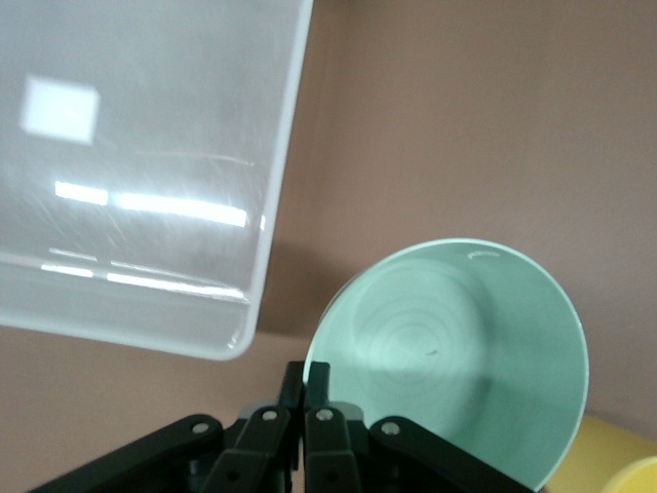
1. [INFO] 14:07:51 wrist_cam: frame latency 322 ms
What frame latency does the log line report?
322 ms
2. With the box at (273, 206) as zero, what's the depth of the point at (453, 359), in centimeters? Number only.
-6.1
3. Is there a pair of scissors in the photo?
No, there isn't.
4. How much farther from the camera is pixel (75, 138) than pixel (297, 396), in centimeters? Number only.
13.4
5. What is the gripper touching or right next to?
The gripper's fingertips are at the rim of the pale green cup.
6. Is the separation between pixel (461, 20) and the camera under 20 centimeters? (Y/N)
N
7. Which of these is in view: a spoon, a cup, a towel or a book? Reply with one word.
Cup
